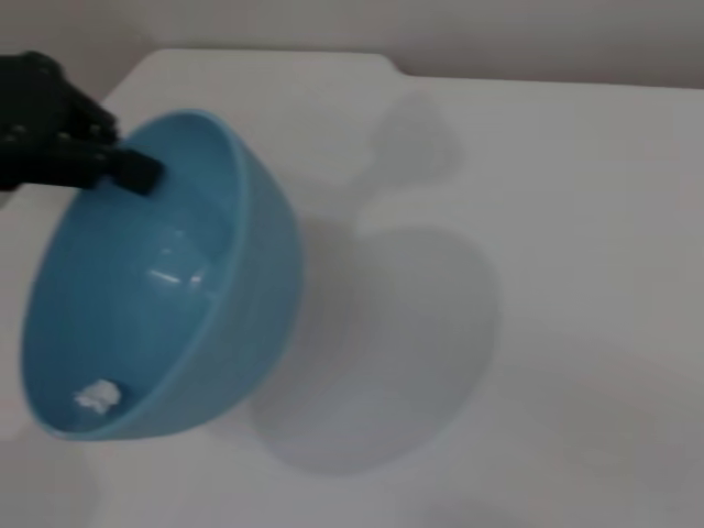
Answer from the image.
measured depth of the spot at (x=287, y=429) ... 37 cm
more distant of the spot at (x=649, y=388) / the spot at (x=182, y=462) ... the spot at (x=182, y=462)
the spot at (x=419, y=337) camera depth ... 37 cm
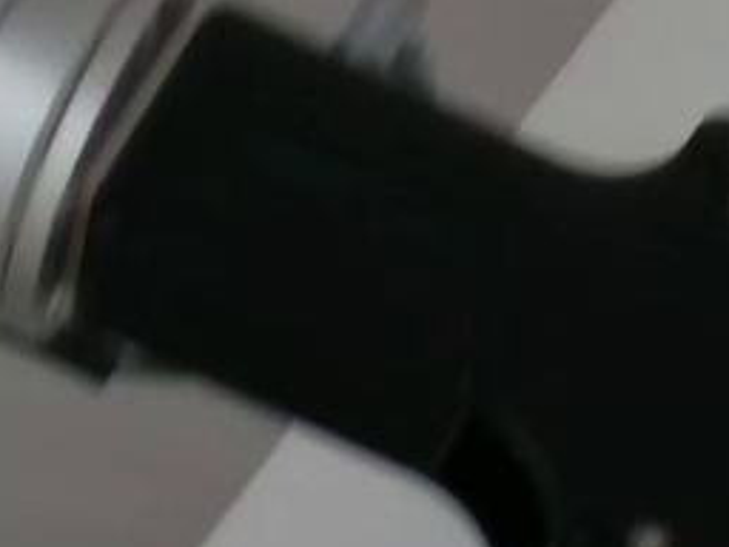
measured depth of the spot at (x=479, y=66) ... 111 cm
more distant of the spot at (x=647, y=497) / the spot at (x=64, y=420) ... the spot at (x=64, y=420)
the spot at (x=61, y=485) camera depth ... 110 cm
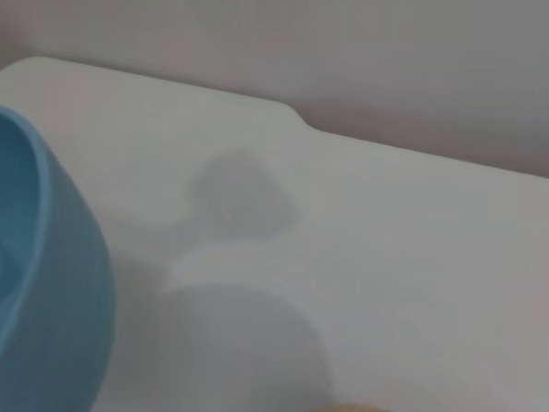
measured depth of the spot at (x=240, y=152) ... 43 cm
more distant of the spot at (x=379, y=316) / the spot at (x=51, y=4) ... the spot at (x=51, y=4)
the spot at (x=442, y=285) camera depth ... 29 cm
